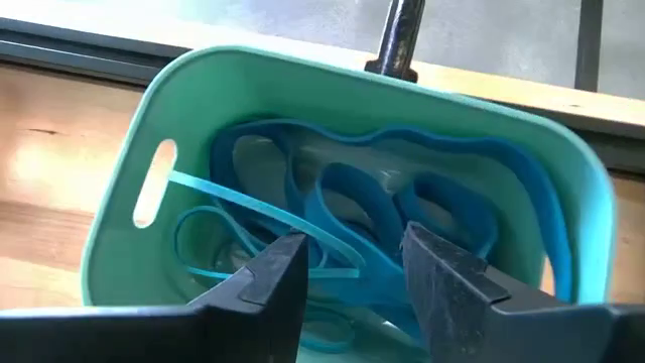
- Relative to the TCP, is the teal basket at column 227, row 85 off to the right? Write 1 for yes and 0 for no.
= 0
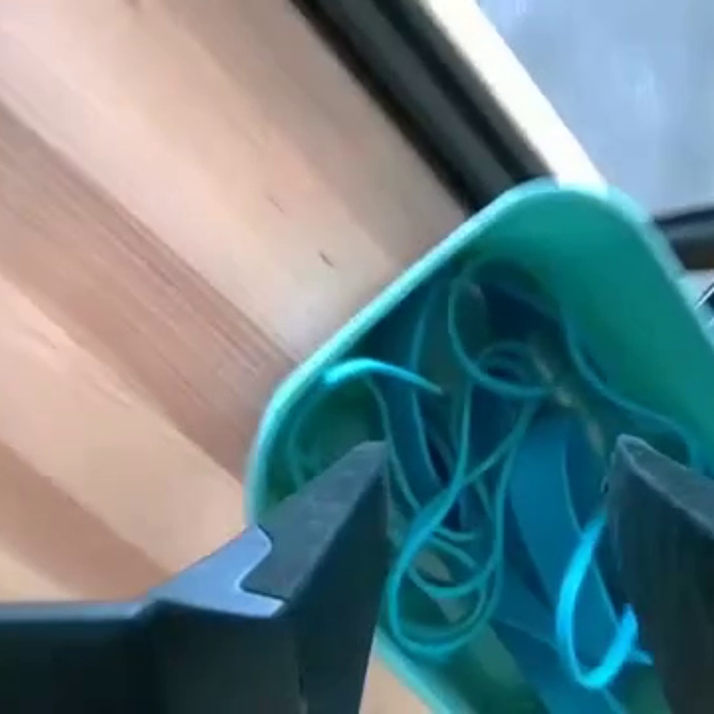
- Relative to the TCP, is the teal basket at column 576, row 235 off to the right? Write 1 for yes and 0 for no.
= 1
